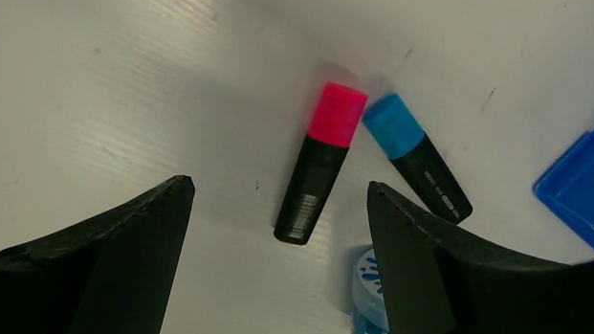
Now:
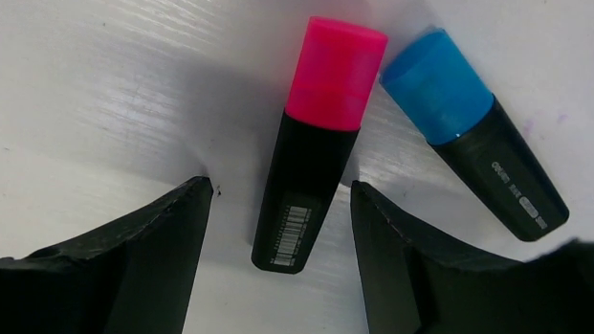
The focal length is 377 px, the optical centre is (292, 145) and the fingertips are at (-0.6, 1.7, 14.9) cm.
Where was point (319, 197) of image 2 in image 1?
[323, 189]
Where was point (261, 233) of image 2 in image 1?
[283, 214]
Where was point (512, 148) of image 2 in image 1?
[436, 164]
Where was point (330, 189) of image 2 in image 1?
[330, 183]
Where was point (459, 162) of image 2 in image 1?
[405, 170]
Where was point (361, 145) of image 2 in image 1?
[347, 158]
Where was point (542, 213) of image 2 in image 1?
[456, 207]
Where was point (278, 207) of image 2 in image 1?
[297, 194]
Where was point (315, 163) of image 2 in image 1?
[322, 166]
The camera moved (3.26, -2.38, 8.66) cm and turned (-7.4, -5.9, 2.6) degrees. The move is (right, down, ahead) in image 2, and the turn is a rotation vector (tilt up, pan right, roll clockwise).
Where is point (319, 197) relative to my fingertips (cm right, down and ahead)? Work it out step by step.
Match in image 1: (323, 189)
Lens distortion: small
Without the rotation = (323, 189) rotated by (7.4, 5.9, -2.6) degrees = (363, 138)
Disparity in y = 138 - 197 = -59 px
Pixels from centre = 138 - 145 = -7 px
Depth = (focal length · move down - pixels from centre · move ahead) / disparity = (377 · (-2.38) - (-7) · 8.66) / (-59) = (-897.26 - (-60.62)) / (-59) = -836.64 / (-59) = 14.2 cm
Right of the camera = (x - centre x) · depth / focal length = (319 - 292) · 14.2 / 377 = 1.0 cm
Down from the camera = (y - centre y) · depth / focal length = (197 - 145) · 14.2 / 377 = 2.0 cm
From the fingertips = (right, down, depth) - fingertips = (1.0, 2.0, 14.2) - (-0.6, 1.7, 14.9) = (1.6, 0.3, -0.7) cm
Between the fingers? yes
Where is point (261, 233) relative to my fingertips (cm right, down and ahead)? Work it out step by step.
Match in image 1: (283, 214)
Lens distortion: small
Without the rotation = (283, 214) rotated by (7.4, 5.9, -2.6) degrees = (324, 164)
Disparity in y = 164 - 233 = -69 px
Pixels from centre = 164 - 145 = 19 px
Depth = (focal length · move down - pixels from centre · move ahead) / disparity = (377 · (-2.38) - 19 · 8.66) / (-69) = (-897.26 - 164.54) / (-69) = -1061.8 / (-69) = 15.4 cm
Right of the camera = (x - centre x) · depth / focal length = (261 - 292) · 15.4 / 377 = -1.3 cm
Down from the camera = (y - centre y) · depth / focal length = (233 - 145) · 15.4 / 377 = 3.6 cm
From the fingertips = (right, down, depth) - fingertips = (-1.3, 3.6, 15.4) - (-0.6, 1.7, 14.9) = (-0.7, 1.9, 0.5) cm
Between the fingers? maybe
